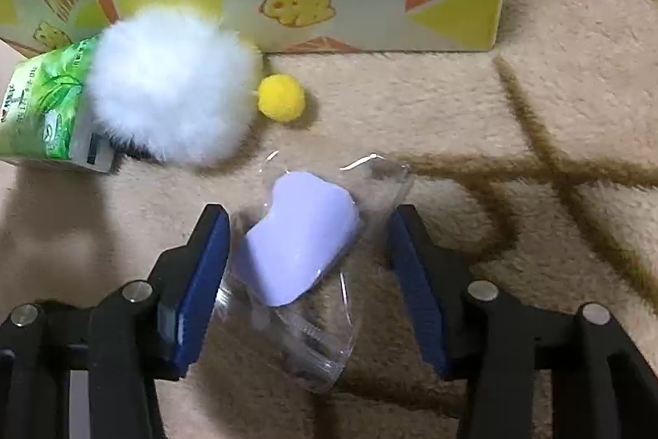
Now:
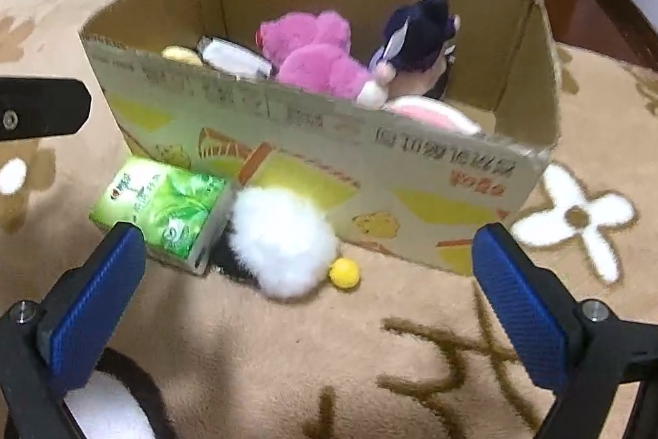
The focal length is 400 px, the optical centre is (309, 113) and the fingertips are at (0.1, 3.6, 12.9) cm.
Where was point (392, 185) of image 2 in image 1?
out of view
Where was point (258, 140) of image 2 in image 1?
out of view
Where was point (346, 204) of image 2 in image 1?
out of view
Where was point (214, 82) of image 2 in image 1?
out of view
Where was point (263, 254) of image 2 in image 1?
[135, 111]
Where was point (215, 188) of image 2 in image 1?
[85, 50]
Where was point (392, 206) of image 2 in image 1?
out of view
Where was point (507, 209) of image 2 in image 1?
out of view
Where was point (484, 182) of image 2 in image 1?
out of view
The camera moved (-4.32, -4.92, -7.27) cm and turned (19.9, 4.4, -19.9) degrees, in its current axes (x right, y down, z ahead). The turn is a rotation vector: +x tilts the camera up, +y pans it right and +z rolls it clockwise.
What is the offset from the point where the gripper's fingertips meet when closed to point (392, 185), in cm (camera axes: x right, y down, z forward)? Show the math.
Match in image 1: out of view, so can't triangulate
Estimated depth ≈ 17.0 cm
Right of the camera ≈ 3.6 cm
Down from the camera ≈ 3.2 cm
From the fingertips = (right, down, depth) - fingertips = (3.6, 3.2, 17.0) - (0.1, 3.6, 12.9) = (3.5, -0.4, 4.1) cm
Is that point where the fingertips would close? no
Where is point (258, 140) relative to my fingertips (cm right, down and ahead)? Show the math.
Match in image 1: out of view, so can't triangulate
Estimated depth ≈ 18.6 cm
Right of the camera = (x - centre x) · depth / focal length = (258 - 309) · 18.6 / 400 = -2.4 cm
Down from the camera = (y - centre y) · depth / focal length = (140 - 113) · 18.6 / 400 = 1.3 cm
From the fingertips = (right, down, depth) - fingertips = (-2.4, 1.3, 18.6) - (0.1, 3.6, 12.9) = (-2.5, -2.3, 5.7) cm
Is that point where the fingertips would close? no
